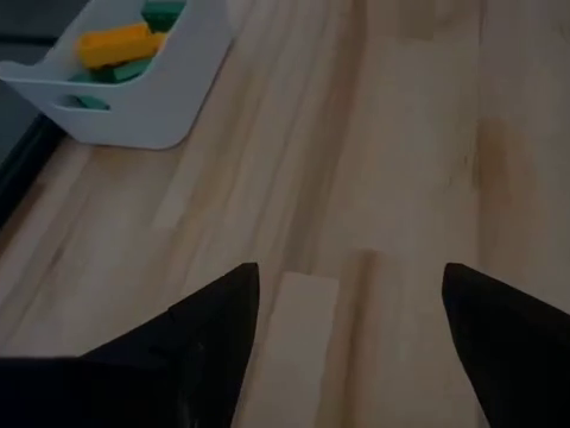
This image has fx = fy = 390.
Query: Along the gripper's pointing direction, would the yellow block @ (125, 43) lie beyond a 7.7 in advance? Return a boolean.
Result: True
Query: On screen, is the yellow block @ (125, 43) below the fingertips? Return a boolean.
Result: False.
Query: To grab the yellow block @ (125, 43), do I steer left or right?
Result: Left, judging by the image.
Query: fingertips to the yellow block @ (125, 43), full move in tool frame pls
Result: It's 7.9 in to the left, 3.4 in up and 11.9 in forward.
